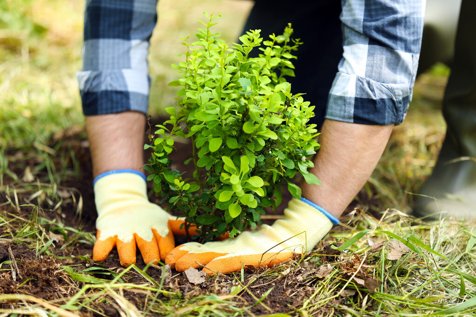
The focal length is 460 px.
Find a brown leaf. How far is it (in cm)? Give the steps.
Pixel: (392, 248)
Edge pixels: (371, 247), (409, 250)
Size in the image = sqrt((409 - 371)^2 + (250 - 247)^2) = 38 px
True size: about 4.9 cm
Depth = focal length * true size / size in the image = 460 * 4.9 / 38 = 59.3 cm
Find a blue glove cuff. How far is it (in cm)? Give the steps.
Pixel: (118, 172)
Edge pixels: (94, 178), (144, 174)
Size in the image = sqrt((144 - 94)^2 + (178 - 174)^2) = 50 px
True size: about 7.9 cm
Depth = focal length * true size / size in the image = 460 * 7.9 / 50 = 72.7 cm
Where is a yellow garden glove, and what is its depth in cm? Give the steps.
Pixel: (260, 242)
Edge pixels: (172, 267), (337, 219)
Size in the image = sqrt((337 - 172)^2 + (267 - 219)^2) = 172 px
True size: about 22.5 cm
Depth = focal length * true size / size in the image = 460 * 22.5 / 172 = 60.2 cm
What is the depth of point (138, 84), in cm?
76.5
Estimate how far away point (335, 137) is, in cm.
62.8
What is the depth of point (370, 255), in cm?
59.6
